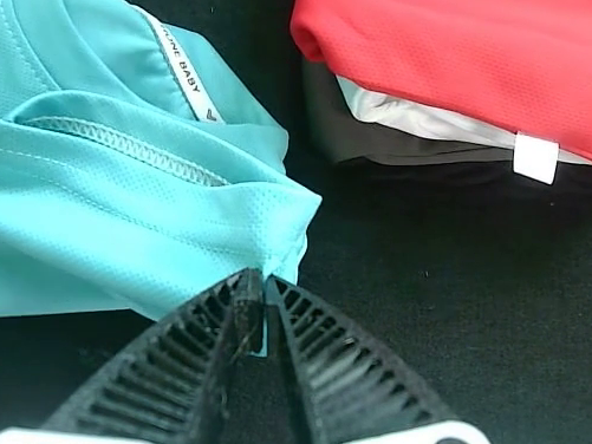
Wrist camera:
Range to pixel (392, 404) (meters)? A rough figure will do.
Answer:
Looks like 0.09 m.
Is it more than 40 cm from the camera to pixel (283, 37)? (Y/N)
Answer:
N
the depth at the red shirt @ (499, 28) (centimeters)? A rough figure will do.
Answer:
The red shirt @ (499, 28) sits about 18 cm away.
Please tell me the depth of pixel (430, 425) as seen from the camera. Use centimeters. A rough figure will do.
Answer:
That's 8 cm.
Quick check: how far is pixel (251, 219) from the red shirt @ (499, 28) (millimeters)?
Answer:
I get 107 mm.
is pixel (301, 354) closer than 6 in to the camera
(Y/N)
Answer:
Y
